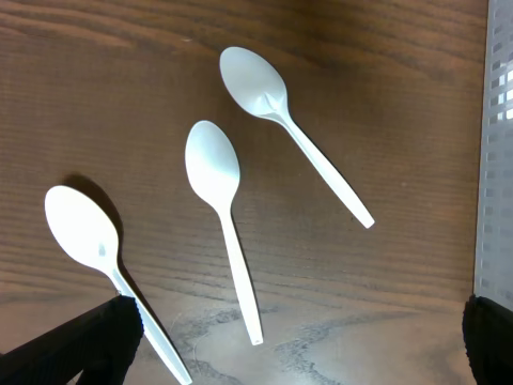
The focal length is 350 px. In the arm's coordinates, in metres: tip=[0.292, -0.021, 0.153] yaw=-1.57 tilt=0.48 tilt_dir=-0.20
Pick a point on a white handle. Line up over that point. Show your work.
White handle: at (238, 267)
Where the gripper would land: (273, 241)
Error right in the image ≈ -0.026 m
Error up in the image ≈ -0.020 m
Image right, in the arm's axes = (cos(yaw), sin(yaw)) = (cos(-1.57), sin(-1.57)) = (0.001, -1.000)
Image up, in the arm's axes = (-sin(yaw), cos(yaw)) = (1.000, 0.001)
Move = error right × image right + error up × image up = -0.026 × (0.001, -1.000) + (-0.020) × (1.000, 0.001) = (-0.020, 0.026) m
Goal = tip + move = (0.292, -0.021) + (-0.020, 0.026) = (0.272, 0.005) m
Distance to move = √((-0.020)² + 0.026²) = 0.033 m
Lined up before moving (within 0.02 m)? 0.033 ≥ 0.02, so no
